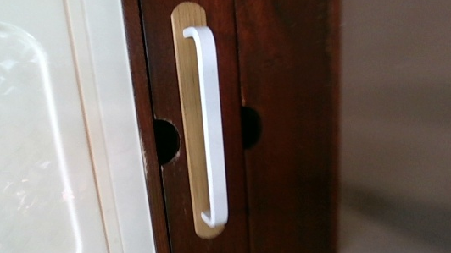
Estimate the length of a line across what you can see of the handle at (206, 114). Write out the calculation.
Physical span ≈ 15.8 cm
Edges: (198, 26), (218, 225)
Apparent span = √((218 − 198)² + (225 − 26)²) = 200 px
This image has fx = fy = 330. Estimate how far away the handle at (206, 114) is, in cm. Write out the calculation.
Distance = focal length × physical span ÷ apparent span = 330 × 15.8 ÷ 200 = 26.1 cm
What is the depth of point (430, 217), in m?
0.254
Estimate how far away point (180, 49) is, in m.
0.253
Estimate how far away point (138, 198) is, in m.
0.275
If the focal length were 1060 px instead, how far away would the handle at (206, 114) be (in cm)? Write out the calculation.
Distance = focal length × physical span ÷ apparent span = 1060 × 15.8 ÷ 200 = 83.7 cm
